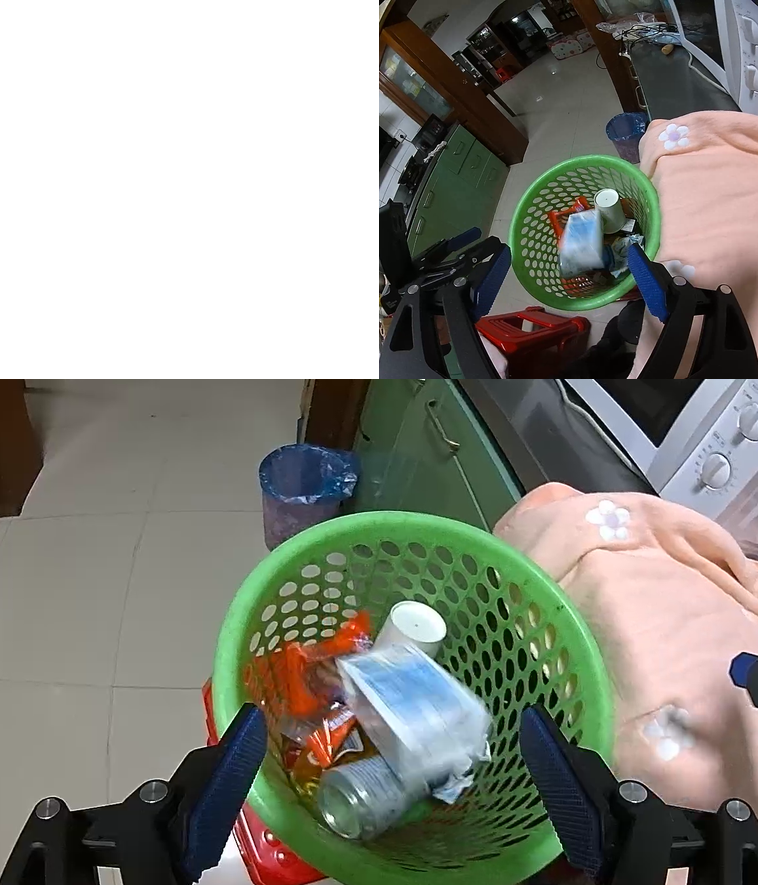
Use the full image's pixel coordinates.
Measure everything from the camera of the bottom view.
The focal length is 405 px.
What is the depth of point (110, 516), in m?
1.04
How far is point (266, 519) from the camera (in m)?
1.06
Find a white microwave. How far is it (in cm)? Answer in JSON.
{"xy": [692, 397], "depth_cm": 30.2}
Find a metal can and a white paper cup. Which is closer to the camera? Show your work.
Metal can: at (365, 800), depth ≈ 25.3 cm
White paper cup: at (414, 630), depth ≈ 34.7 cm
Compare the depths: 25.3 < 34.7
Closer to the camera: metal can
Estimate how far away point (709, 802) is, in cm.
19.4
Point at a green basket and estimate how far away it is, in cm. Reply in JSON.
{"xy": [286, 600], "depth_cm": 27.6}
